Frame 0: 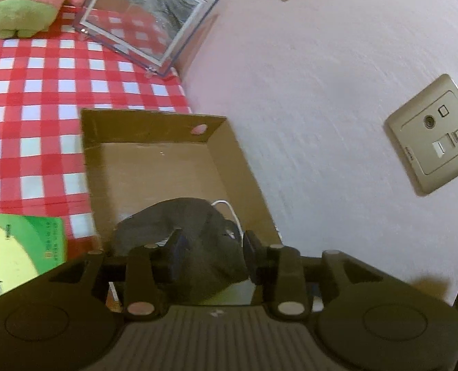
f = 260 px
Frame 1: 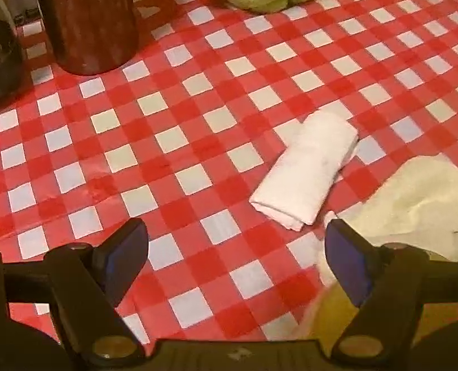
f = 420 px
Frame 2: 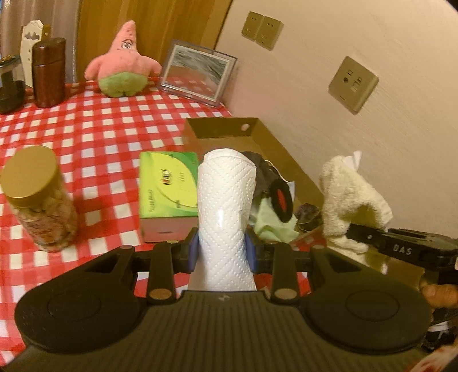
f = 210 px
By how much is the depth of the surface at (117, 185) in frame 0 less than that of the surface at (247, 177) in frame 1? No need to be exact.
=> 104 mm.
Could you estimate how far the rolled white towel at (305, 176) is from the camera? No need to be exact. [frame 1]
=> 368 mm.
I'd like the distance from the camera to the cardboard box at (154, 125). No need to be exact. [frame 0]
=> 318 mm.
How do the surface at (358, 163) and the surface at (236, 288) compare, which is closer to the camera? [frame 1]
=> The surface at (236, 288).
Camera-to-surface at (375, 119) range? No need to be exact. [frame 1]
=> 420 mm.
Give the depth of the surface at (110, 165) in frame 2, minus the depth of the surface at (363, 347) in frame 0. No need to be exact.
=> 354 mm.
